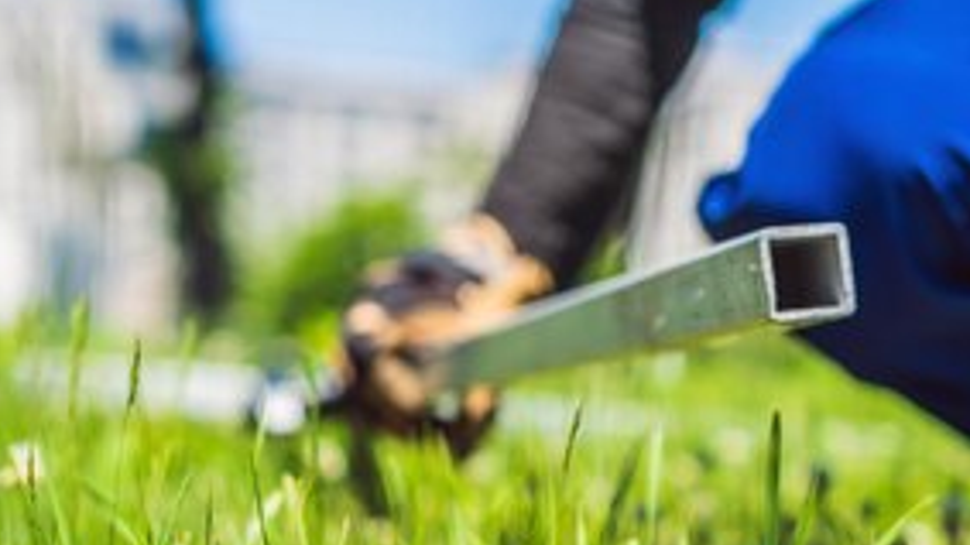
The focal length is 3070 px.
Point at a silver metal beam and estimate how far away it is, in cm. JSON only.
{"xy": [666, 306], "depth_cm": 122.1}
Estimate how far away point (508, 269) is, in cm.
171.0
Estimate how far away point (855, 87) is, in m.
1.515
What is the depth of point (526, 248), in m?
1.726
